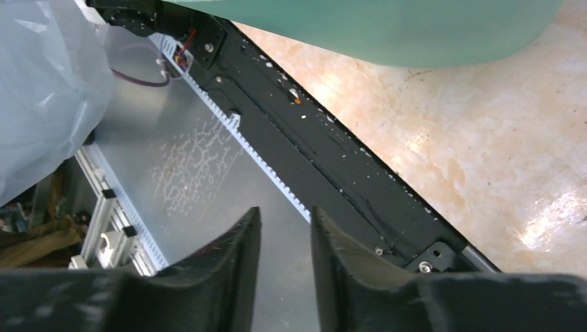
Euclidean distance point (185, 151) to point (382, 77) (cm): 37.6
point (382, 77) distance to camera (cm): 34.1
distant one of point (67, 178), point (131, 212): point (67, 178)
